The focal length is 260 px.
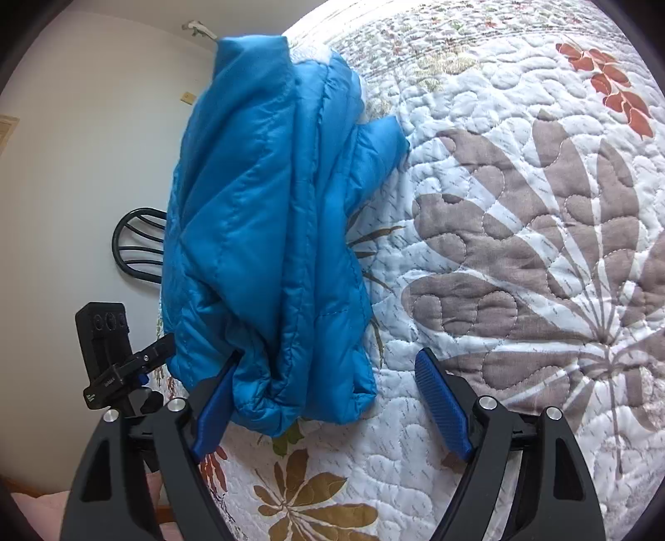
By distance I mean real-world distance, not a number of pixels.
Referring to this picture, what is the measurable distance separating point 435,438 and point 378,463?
3.7cm

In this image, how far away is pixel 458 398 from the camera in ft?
0.25

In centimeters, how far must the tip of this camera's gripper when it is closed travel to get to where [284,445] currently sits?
9.1

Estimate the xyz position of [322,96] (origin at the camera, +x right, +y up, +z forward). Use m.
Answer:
(-0.005, 0.094, 0.103)

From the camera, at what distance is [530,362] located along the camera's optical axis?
0.262 ft

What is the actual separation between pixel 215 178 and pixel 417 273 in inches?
4.22

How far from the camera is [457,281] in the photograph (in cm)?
11.2

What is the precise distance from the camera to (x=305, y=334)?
0.320ft

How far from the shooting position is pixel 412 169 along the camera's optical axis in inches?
5.51

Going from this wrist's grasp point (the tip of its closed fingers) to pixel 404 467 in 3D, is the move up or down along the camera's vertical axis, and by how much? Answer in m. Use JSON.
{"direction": "down", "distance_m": 0.056}

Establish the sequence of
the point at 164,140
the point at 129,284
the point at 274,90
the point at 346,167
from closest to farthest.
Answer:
the point at 274,90
the point at 346,167
the point at 129,284
the point at 164,140

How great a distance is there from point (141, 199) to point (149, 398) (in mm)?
1173

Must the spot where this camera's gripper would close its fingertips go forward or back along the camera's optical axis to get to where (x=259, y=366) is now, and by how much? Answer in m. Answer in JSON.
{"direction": "back", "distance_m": 0.033}

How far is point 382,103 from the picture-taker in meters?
0.17

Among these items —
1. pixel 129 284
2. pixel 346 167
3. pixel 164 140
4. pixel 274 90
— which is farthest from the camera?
pixel 164 140

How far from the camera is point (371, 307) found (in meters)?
0.14

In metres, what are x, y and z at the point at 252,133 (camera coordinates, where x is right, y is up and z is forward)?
(-0.033, 0.061, 0.088)

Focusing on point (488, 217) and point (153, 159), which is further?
point (153, 159)

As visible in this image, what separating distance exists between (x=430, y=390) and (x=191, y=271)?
0.372 ft

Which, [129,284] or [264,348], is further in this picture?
[129,284]

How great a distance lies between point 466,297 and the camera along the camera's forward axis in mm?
107

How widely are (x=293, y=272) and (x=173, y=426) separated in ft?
0.23

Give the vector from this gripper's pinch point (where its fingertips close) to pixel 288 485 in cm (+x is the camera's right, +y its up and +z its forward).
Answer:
(-3.3, -11.2, 1.4)

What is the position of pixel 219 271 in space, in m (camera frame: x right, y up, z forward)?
(-0.042, 0.005, 0.089)

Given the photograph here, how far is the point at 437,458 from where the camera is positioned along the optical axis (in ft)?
0.30

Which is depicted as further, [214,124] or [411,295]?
[411,295]

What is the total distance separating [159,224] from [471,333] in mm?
1321
